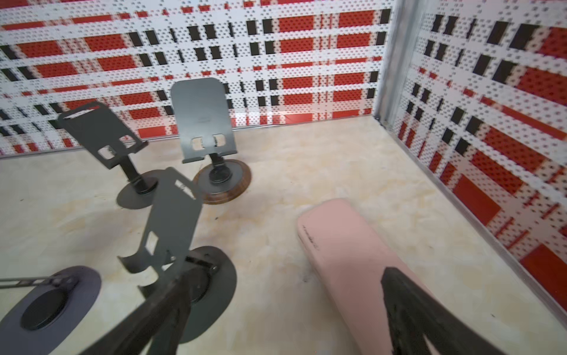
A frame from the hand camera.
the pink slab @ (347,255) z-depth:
18.6 cm.
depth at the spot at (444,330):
6.0 cm.
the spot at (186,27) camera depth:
37.1 cm.
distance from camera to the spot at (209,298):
19.5 cm.
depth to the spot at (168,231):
15.5 cm.
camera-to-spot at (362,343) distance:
14.4 cm.
